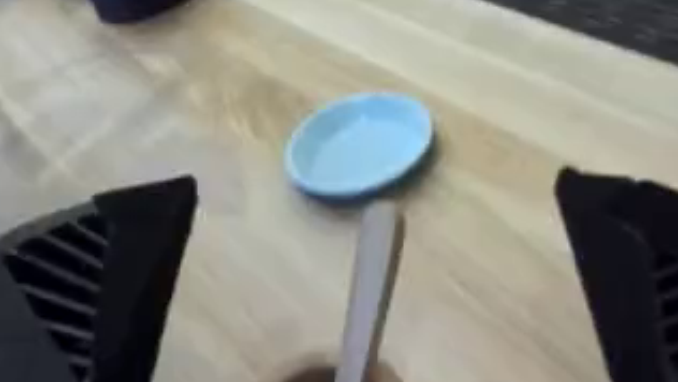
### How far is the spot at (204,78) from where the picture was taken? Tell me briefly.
522 mm, roughly.

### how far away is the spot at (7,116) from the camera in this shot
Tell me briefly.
553 mm or so.

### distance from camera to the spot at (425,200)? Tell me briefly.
It's roughly 378 mm from the lens.

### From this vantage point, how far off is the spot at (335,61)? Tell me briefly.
That's 493 mm.

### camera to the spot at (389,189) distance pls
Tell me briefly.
Depth: 391 mm.

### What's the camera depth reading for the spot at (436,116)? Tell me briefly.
423 mm or so.

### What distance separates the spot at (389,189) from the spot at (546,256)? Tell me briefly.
About 90 mm apart.

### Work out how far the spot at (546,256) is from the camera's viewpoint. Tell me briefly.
About 333 mm.

